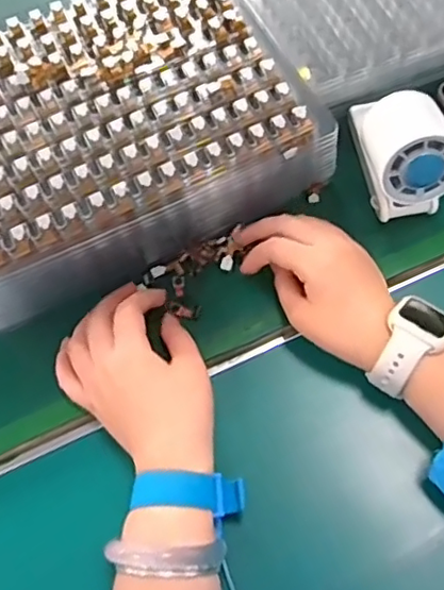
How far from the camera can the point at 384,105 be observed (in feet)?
1.455

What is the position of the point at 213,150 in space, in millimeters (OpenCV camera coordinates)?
(-6, -104, 446)

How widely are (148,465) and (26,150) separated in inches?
9.46

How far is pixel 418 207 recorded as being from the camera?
0.474 metres

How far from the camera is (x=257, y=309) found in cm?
46.4

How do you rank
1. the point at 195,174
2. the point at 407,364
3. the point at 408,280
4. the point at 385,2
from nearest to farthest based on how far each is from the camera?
the point at 407,364 < the point at 195,174 < the point at 408,280 < the point at 385,2

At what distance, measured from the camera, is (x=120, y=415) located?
16.21 inches

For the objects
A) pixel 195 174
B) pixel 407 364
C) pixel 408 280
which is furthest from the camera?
pixel 408 280

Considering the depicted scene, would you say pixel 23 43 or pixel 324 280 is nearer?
pixel 324 280

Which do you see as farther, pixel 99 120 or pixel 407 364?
pixel 99 120

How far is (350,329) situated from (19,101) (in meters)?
0.301

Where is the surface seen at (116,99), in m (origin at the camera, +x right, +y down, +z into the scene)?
(-0.079, -0.149, 0.477)

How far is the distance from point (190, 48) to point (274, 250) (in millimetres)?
187

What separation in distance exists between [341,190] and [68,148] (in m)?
0.216

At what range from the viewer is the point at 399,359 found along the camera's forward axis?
0.400m

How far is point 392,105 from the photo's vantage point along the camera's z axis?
44.2cm

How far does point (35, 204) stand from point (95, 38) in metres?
0.155

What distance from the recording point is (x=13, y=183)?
17.91 inches

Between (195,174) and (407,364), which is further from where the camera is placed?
(195,174)

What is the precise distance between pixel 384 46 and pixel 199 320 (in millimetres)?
291

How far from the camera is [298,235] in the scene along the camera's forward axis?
1.391 feet

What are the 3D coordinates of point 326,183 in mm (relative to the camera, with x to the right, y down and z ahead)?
(84, -90, 498)

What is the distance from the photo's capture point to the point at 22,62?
0.495m
